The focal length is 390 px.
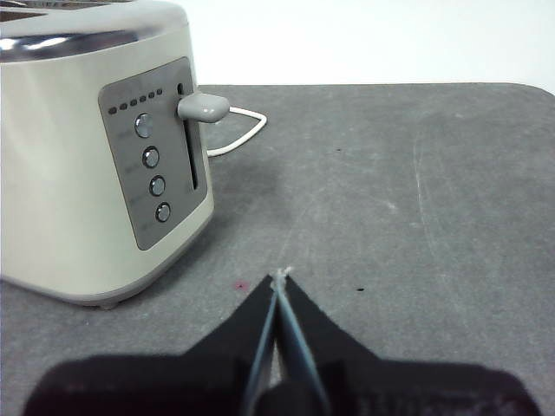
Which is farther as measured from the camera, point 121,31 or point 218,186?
point 218,186

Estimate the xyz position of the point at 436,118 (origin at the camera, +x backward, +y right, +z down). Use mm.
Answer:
(-581, 225, -131)

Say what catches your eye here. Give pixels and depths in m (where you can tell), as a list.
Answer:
- side buttons [151,157]: 0.245 m
- cord [250,134]

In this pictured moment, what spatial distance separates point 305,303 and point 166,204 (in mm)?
188

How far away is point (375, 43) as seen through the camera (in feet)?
2.293

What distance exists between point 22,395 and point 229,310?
12.9 cm

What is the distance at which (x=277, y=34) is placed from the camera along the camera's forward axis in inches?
27.48

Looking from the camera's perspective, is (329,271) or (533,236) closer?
(329,271)

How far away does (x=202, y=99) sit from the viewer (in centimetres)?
25.5

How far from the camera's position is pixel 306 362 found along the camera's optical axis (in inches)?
3.25

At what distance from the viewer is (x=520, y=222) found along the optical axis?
1.176ft

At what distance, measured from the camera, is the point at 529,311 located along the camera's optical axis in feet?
0.892

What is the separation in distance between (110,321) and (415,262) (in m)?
0.233

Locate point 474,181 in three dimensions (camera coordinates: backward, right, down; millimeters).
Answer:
(-422, 204, -27)

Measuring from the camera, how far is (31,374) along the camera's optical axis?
237mm

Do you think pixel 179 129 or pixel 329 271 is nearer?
pixel 179 129

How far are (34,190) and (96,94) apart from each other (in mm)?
62

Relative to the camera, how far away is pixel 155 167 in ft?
0.830
